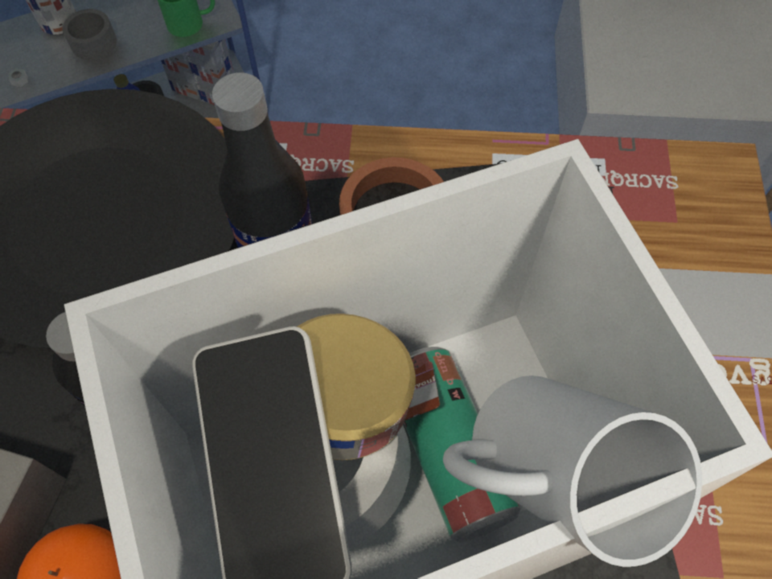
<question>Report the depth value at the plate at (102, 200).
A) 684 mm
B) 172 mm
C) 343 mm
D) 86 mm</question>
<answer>A</answer>
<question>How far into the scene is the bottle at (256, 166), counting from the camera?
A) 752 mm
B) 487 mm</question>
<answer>B</answer>
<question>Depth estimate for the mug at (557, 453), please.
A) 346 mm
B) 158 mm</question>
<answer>A</answer>
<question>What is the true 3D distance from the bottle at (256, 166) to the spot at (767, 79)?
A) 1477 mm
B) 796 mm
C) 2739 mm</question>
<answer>A</answer>
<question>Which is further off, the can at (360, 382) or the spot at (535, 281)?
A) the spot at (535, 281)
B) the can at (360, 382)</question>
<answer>A</answer>
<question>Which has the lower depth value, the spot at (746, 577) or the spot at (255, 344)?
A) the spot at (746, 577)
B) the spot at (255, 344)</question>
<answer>B</answer>
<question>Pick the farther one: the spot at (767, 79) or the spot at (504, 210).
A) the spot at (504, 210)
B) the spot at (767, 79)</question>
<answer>B</answer>
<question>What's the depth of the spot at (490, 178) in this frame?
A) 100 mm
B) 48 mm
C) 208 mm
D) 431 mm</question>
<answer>D</answer>
